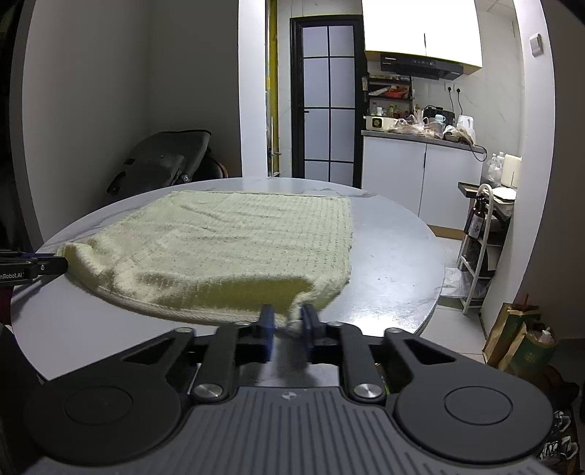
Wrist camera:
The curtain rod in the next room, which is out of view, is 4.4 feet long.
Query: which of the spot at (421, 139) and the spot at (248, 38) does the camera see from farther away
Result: In this photo, of the spot at (421, 139) and the spot at (248, 38), the more distant one is the spot at (421, 139).
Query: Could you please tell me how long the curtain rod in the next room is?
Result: The curtain rod in the next room is 4.4 feet long.
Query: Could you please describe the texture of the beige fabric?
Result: The fabric looks soft and plain, with wrinkles and folds along its near side.
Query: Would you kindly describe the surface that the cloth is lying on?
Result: The cloth is lying on a smooth, light grey table with a rounded edge.
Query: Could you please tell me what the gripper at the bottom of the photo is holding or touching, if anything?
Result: The gripper's fingers appear to be at the near edge of the beige cloth, around a bunched-up bit of it.
